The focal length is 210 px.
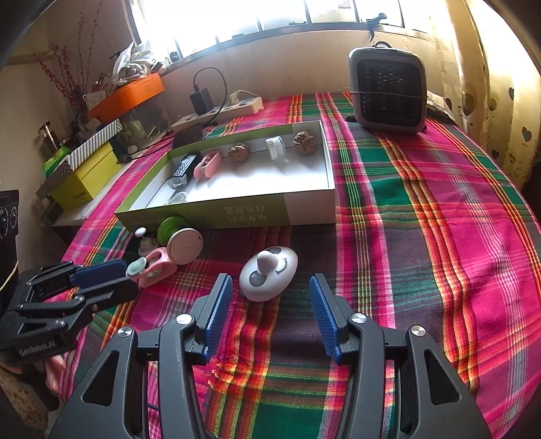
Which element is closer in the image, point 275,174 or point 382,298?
point 382,298

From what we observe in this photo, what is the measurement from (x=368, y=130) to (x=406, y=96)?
0.085 m

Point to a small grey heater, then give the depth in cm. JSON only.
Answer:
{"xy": [387, 89], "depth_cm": 20.4}

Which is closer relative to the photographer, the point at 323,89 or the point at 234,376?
the point at 234,376

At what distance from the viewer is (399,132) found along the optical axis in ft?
0.803

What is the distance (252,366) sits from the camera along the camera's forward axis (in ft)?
0.346

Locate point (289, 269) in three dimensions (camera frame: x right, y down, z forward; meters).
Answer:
(0.013, 0.026, 0.125)

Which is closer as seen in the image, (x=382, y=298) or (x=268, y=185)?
(x=382, y=298)

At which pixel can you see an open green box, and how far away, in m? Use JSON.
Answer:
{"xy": [250, 213], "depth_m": 0.166}

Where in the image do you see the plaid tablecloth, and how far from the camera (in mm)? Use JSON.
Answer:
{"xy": [423, 209], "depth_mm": 150}

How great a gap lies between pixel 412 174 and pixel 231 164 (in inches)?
8.88

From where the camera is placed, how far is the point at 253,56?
0.451 meters

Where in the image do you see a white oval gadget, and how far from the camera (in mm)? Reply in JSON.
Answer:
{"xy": [269, 273], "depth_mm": 124}

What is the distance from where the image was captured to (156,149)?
44.7 centimetres

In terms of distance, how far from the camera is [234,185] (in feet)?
0.765

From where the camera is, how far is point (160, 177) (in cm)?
27.9

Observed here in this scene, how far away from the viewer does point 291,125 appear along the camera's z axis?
24.2 centimetres

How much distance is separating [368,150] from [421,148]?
0.084 meters

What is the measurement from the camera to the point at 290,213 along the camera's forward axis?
16.1cm

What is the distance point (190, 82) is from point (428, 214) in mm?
715

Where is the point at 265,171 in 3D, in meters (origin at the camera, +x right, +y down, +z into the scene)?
(-0.003, -0.064, 0.237)
